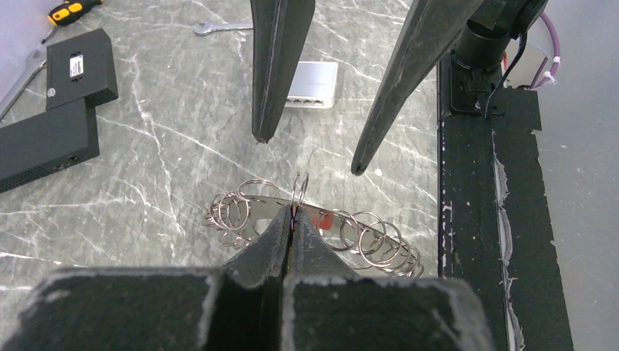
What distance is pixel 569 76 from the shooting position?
0.431 metres

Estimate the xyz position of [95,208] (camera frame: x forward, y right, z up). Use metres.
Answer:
(0.421, -0.288, -0.041)

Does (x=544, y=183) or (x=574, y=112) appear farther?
(x=574, y=112)

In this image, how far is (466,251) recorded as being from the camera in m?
0.346

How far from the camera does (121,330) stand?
3.0 centimetres

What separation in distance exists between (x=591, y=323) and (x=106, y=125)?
2.145ft

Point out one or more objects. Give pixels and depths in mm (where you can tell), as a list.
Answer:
- white box [311, 74]: 454 mm
- wrench [219, 28]: 559 mm
- keyring [321, 219]

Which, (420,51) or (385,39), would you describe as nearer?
(420,51)

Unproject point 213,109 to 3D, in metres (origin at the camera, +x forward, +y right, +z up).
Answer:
(0.477, -0.144, 0.103)

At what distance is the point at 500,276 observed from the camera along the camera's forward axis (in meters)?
0.330

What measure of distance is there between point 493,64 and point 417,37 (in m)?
0.425

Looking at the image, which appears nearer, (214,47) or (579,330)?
(579,330)

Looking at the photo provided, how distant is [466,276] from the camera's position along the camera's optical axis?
33.5 centimetres

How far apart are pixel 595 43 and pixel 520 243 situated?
341 mm

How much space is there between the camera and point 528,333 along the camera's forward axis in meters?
0.303

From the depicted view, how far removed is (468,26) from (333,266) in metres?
0.442

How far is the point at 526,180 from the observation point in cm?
37.1

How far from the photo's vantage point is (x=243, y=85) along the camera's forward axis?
493 mm
